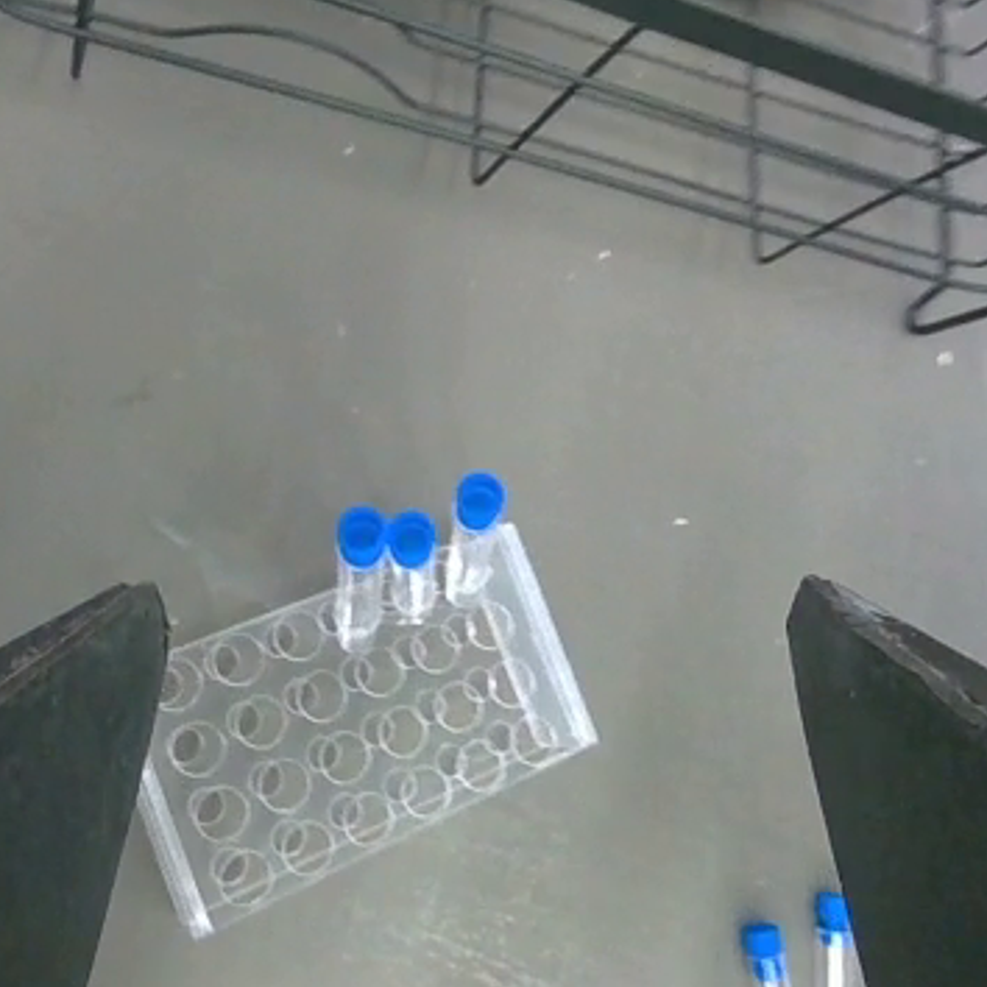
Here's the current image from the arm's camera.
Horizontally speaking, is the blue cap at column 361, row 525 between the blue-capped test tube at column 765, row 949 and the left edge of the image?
yes
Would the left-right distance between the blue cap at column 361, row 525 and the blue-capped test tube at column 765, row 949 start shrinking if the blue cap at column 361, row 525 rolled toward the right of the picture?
yes
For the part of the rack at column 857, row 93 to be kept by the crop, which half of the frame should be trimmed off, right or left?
left
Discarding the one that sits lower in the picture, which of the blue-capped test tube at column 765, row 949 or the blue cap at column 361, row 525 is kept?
the blue cap
